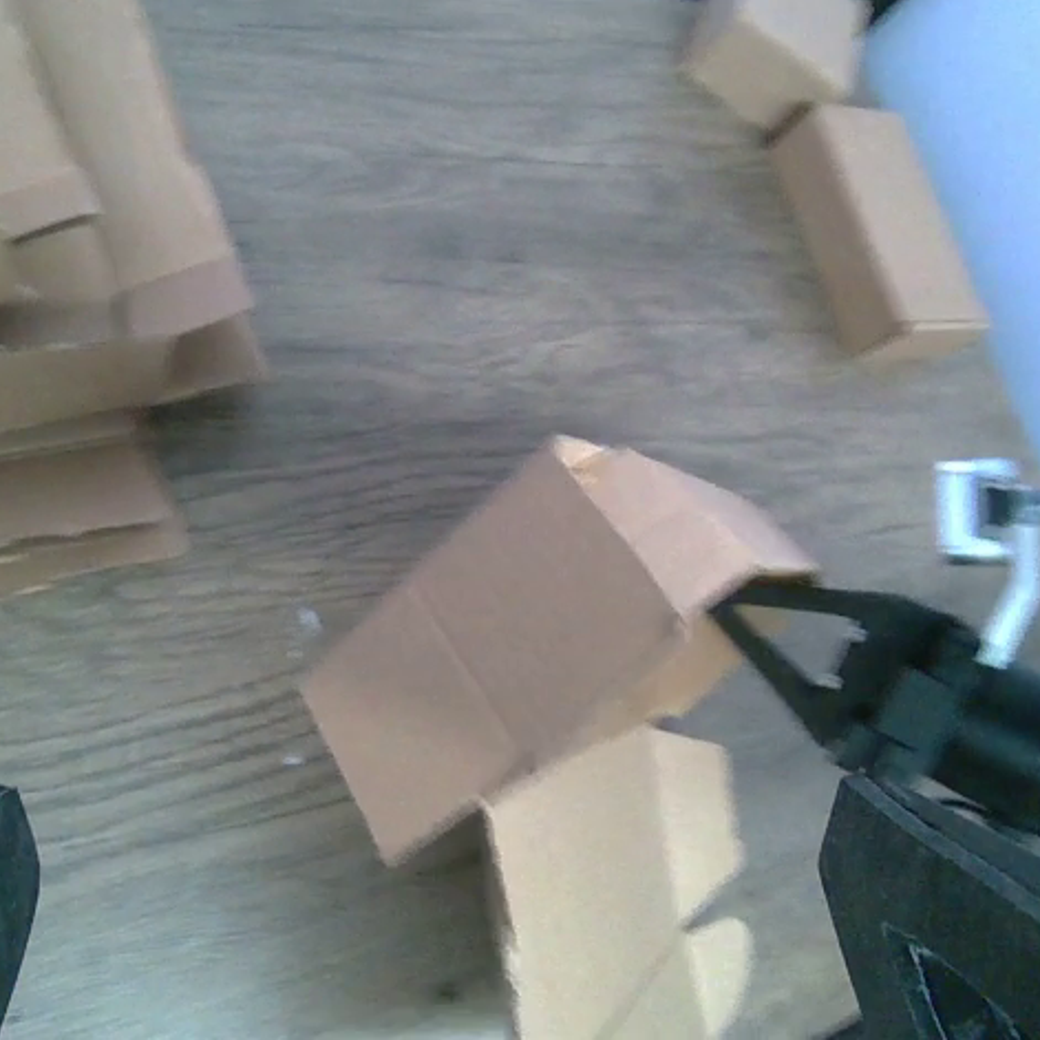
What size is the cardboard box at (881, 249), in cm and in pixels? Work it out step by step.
Actual size ≈ 19.2 cm
Edge pixels: (821, 107), (925, 354)
Size in the image = √((925 - 821)² + (354 - 107)²) = 268 px
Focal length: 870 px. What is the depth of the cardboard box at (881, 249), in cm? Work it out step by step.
Distance = focal length × actual size / size in the image = 870 × 19.2 / 268 = 62.3 cm
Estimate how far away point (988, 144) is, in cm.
72.8
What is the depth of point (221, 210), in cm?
45.9
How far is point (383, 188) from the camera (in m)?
0.507
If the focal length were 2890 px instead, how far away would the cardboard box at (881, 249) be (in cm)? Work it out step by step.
Distance = focal length × actual size / size in the image = 2890 × 19.2 / 268 = 207.0 cm
